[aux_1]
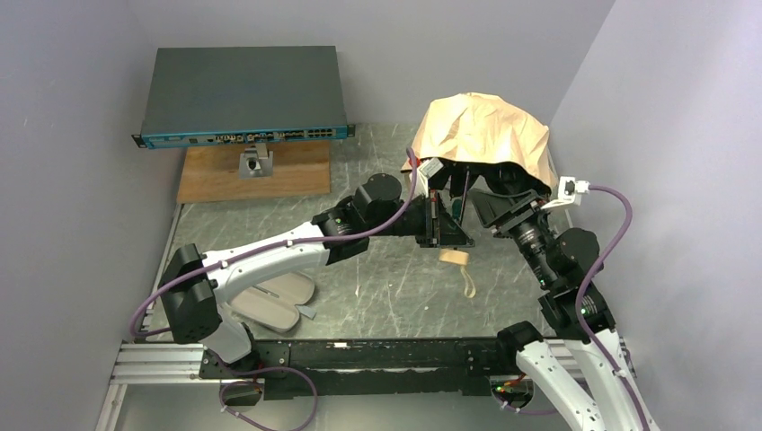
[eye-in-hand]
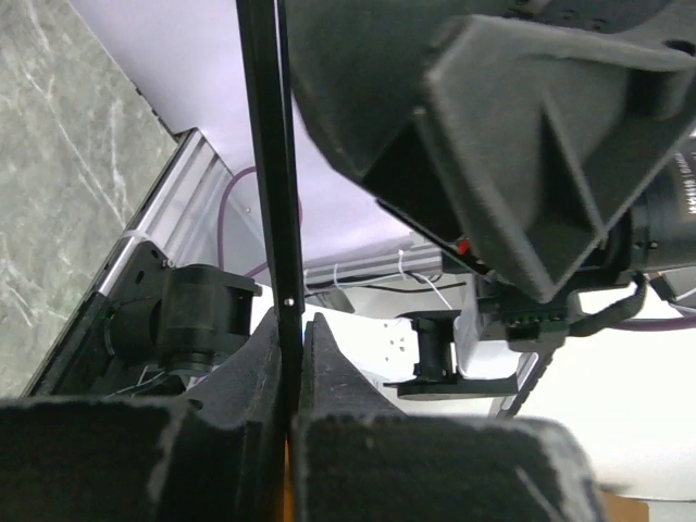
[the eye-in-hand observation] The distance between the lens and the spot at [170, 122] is 0.601 meters.
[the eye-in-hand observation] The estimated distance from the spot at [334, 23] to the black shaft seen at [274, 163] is 0.045 meters.
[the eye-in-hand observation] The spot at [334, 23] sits 0.107 meters from the camera.
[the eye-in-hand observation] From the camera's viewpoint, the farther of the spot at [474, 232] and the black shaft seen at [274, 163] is the spot at [474, 232].
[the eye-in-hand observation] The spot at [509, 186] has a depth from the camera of 0.098 meters.
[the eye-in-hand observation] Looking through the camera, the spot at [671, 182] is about 0.198 meters away.
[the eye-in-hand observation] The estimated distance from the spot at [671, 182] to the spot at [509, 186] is 0.141 meters.
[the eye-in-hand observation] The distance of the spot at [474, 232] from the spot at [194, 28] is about 0.507 meters.
